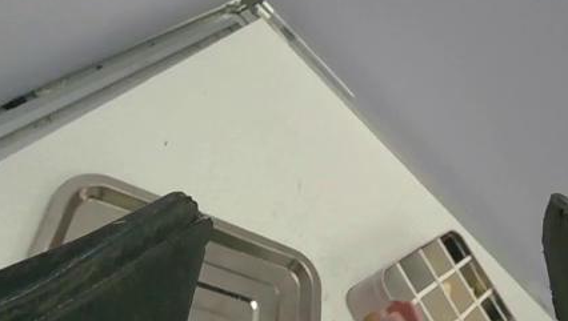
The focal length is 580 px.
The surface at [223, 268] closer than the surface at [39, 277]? no
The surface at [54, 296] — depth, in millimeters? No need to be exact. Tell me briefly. 93 millimeters.
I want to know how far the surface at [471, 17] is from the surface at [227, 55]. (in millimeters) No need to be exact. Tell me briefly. Estimated: 311 millimeters.
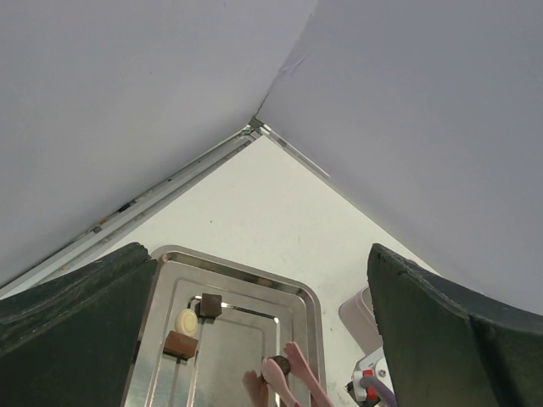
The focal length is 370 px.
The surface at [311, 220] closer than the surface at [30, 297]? no
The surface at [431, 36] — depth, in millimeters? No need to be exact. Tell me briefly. 596 millimeters.
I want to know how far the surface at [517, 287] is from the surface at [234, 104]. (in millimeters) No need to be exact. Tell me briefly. Estimated: 663 millimeters.
